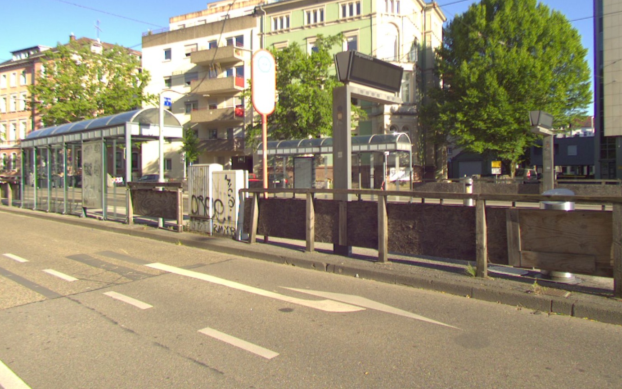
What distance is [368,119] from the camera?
3550cm

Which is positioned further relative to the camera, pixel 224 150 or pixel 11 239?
pixel 224 150

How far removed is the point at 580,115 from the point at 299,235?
32.5 metres

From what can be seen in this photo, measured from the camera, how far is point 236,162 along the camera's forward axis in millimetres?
46047

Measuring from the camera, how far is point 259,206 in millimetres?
8393

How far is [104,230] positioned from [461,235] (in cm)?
886

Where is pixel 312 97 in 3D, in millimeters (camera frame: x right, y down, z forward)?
(115, -6420, 30404)

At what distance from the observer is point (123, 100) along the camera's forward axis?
45.8 metres

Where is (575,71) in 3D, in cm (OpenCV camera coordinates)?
(1824, -825, 3053)

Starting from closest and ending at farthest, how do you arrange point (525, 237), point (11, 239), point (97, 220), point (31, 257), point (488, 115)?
point (525, 237) → point (31, 257) → point (11, 239) → point (97, 220) → point (488, 115)

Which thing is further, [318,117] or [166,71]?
[166,71]

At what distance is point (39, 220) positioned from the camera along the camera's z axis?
46.6 ft

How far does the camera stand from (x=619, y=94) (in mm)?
32816

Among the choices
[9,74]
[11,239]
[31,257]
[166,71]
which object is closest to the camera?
[31,257]

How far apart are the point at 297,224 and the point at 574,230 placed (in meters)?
4.16

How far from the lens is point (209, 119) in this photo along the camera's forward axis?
41.1m

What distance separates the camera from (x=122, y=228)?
10.8 meters

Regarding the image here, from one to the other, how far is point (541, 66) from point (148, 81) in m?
36.4

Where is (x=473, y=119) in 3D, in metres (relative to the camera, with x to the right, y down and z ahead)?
(10.57, -4.74, 29.01)

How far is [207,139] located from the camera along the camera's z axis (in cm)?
4335

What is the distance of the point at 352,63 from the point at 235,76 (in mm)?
36572

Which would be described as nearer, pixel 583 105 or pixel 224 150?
pixel 583 105

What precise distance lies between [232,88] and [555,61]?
25.5 metres
